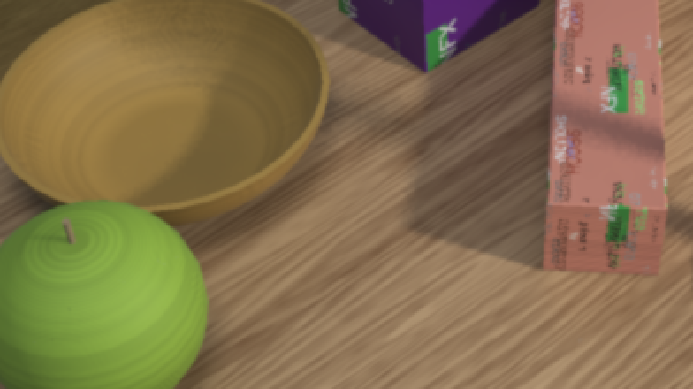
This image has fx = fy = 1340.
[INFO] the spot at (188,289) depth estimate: 47 cm
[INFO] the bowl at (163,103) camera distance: 61 cm
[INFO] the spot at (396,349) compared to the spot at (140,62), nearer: The spot at (396,349)
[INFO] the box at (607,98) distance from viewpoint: 54 cm
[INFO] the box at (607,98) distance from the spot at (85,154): 23 cm
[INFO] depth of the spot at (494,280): 53 cm
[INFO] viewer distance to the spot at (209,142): 59 cm
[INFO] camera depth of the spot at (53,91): 60 cm
